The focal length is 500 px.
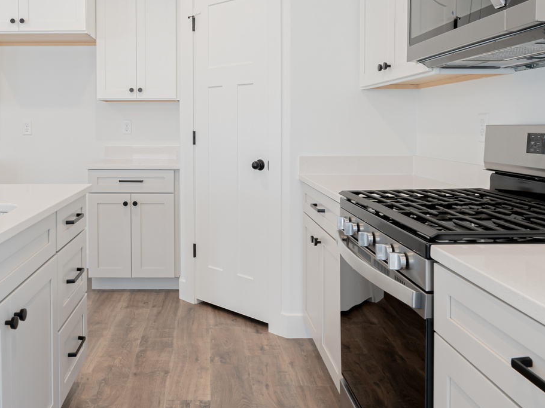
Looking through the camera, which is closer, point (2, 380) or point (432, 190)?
point (2, 380)

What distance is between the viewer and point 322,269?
91.6 inches

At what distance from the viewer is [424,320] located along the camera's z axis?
1.24 m

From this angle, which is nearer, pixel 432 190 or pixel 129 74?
pixel 432 190

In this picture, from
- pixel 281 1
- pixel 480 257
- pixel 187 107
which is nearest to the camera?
pixel 480 257

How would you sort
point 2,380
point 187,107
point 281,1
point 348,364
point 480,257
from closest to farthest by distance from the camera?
1. point 480,257
2. point 2,380
3. point 348,364
4. point 281,1
5. point 187,107

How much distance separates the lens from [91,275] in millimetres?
3496

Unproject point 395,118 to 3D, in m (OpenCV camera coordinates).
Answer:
(0.65, -0.49, 2.82)

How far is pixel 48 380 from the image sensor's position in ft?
5.60

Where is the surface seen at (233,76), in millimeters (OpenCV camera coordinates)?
(-245, -775, 2912)

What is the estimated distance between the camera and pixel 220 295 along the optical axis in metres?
3.20

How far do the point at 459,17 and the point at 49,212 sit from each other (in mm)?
1424

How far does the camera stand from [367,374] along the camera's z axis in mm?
1671

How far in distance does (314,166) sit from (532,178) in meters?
1.21

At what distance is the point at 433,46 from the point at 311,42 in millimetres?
1146

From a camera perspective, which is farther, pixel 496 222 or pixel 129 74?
pixel 129 74

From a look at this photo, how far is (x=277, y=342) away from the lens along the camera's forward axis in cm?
283

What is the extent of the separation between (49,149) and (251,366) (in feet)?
8.18

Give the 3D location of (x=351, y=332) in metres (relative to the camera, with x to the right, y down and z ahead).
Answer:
(0.24, 0.41, 1.81)

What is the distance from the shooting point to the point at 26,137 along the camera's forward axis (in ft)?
12.6

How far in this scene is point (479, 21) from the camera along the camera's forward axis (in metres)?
1.38

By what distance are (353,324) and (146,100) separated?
2581 millimetres

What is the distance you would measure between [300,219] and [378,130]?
2.13 ft
